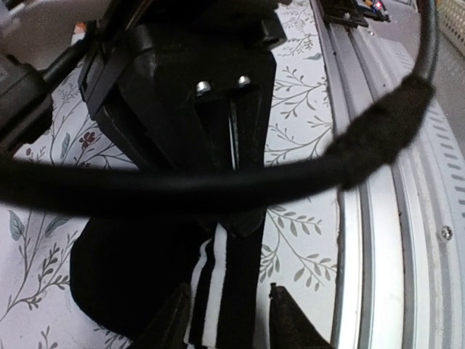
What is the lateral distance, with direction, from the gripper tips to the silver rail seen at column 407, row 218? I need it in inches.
Roughly 4.4 in right for the silver rail seen at column 407, row 218.
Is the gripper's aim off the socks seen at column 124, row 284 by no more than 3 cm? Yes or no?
No
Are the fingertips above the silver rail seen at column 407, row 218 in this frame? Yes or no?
No.
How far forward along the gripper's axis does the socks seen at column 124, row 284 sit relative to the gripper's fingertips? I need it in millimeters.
About 12 mm, forward only.
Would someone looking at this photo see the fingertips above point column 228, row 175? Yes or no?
No.
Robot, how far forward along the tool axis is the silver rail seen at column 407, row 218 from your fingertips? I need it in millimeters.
Close to 40 mm.
